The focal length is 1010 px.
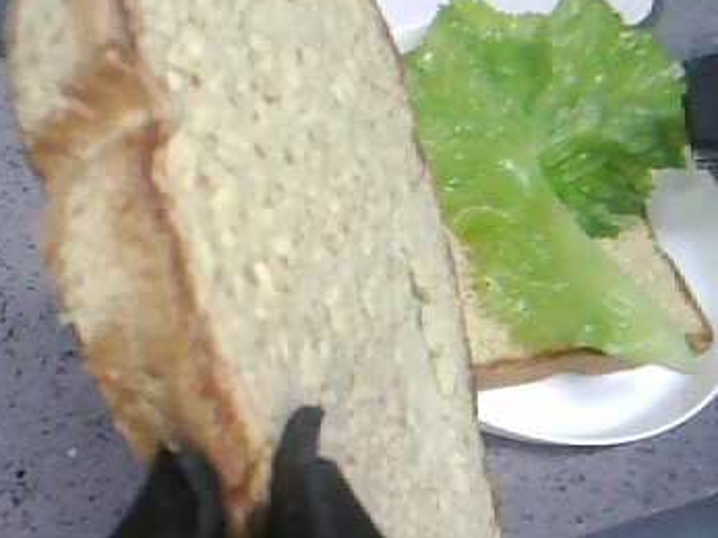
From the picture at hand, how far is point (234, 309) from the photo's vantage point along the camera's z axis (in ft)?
0.390

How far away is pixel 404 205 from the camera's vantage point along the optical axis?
0.180m

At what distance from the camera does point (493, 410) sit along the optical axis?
34.9cm

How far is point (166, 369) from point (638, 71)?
12.82 inches

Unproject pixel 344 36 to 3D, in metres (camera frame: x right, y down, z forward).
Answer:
(-0.003, -0.038, 0.168)

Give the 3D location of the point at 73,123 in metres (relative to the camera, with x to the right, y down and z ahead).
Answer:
(-0.033, -0.017, 0.115)

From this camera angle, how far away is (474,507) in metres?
0.186

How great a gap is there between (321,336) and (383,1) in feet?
1.056

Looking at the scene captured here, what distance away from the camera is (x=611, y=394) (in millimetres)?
373

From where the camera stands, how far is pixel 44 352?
1.013 feet

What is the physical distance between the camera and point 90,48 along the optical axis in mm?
113

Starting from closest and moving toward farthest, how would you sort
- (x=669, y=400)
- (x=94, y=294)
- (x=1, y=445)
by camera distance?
1. (x=94, y=294)
2. (x=1, y=445)
3. (x=669, y=400)

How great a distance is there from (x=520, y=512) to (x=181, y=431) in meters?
0.245

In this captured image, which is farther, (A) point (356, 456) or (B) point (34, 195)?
(B) point (34, 195)

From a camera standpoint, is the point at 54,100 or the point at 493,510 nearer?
the point at 54,100

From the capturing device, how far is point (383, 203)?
171 millimetres

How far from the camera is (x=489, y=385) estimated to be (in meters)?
0.349

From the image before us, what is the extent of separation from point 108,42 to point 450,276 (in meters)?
0.098

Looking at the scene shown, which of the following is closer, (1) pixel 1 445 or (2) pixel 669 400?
(1) pixel 1 445

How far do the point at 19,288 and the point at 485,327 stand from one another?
154mm

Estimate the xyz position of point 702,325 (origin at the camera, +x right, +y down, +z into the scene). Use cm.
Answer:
(12.3, 2.1, 38.4)

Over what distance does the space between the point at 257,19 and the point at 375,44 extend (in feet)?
0.145

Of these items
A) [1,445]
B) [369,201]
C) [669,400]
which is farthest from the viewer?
[669,400]
